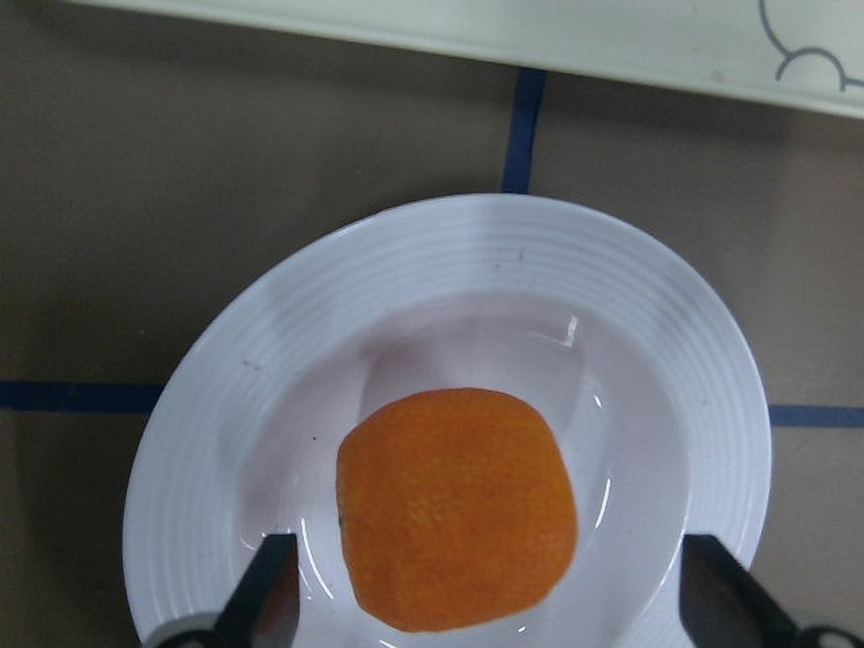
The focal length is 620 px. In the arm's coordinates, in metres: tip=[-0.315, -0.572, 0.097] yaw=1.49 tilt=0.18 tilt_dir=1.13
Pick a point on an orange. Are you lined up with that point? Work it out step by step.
Orange: at (454, 496)
Where the gripper would land: (459, 499)
Gap right in the image ~ -0.001 m
Gap up in the image ~ 0.001 m
Image right, in the arm's axes = (cos(yaw), sin(yaw)) = (cos(1.49), sin(1.49)) = (0.081, 0.997)
Image up, in the arm's axes = (-sin(yaw), cos(yaw)) = (-0.997, 0.081)
Move = gap right * image right + gap up * image up = -0.001 * (0.081, 0.997) + 0.001 * (-0.997, 0.081) = (-0.001, -0.001) m
Target = tip + move = (-0.315, -0.572) + (-0.001, -0.001) = (-0.316, -0.573) m
Length of the move = sqrt((-0.001)**2 + (-0.001)**2) = 0.001 m
Lined up (within 0.02 m)? 0.001 < 0.02, so yes
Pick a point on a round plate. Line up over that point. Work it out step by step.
Round plate: at (537, 300)
Where the gripper would land: (459, 499)
Gap right in the image ~ 0.036 m
Gap up in the image ~ 0.055 m
Image right, in the arm's axes = (cos(yaw), sin(yaw)) = (cos(1.49), sin(1.49)) = (0.081, 0.997)
Image up, in the arm's axes = (-sin(yaw), cos(yaw)) = (-0.997, 0.081)
Move = gap right * image right + gap up * image up = 0.036 * (0.081, 0.997) + 0.055 * (-0.997, 0.081) = (-0.052, 0.040) m
Target = tip + move = (-0.315, -0.572) + (-0.052, 0.040) = (-0.367, -0.532) m
Length of the move = sqrt((-0.052)**2 + 0.040**2) = 0.066 m
Already lined up (within 0.02 m)? 0.066 >= 0.02, so no
